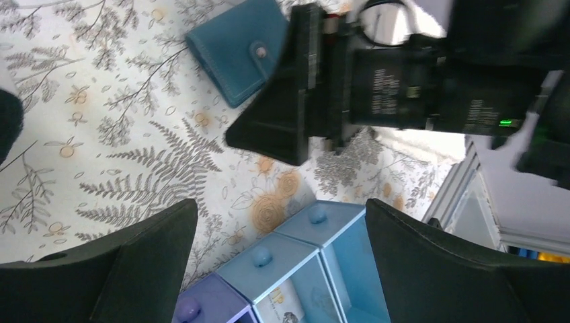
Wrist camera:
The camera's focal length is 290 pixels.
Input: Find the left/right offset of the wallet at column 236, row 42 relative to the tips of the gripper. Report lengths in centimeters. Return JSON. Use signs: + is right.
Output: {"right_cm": -4.5}
